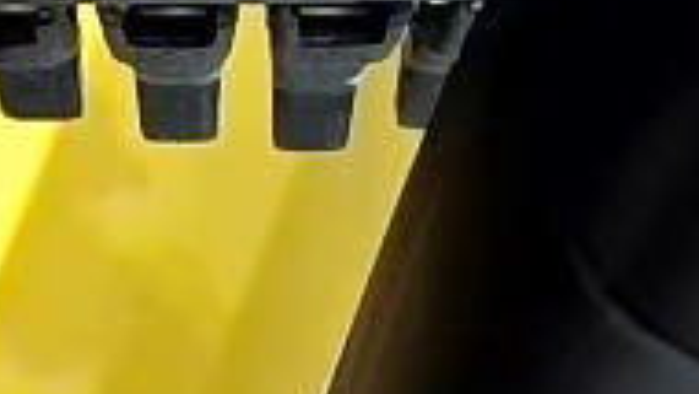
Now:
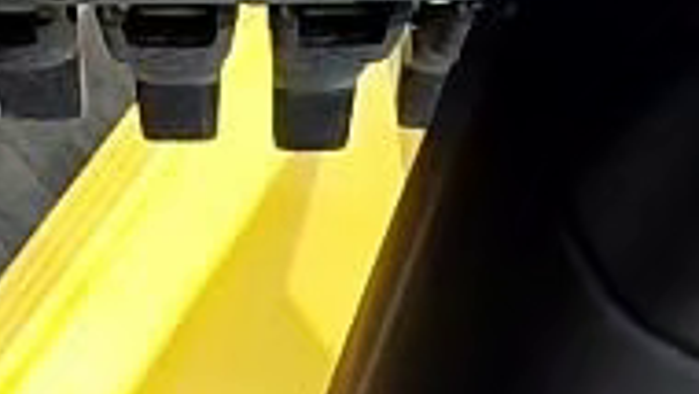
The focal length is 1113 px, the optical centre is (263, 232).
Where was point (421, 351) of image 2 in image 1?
on the gripper
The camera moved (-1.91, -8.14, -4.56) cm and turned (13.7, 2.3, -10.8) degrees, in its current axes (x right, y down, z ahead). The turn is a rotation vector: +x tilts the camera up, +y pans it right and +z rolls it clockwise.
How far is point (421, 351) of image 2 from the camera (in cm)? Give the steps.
Same point in image 1: it moves with the camera, so can't triangulate
Depth ≈ 6.6 cm
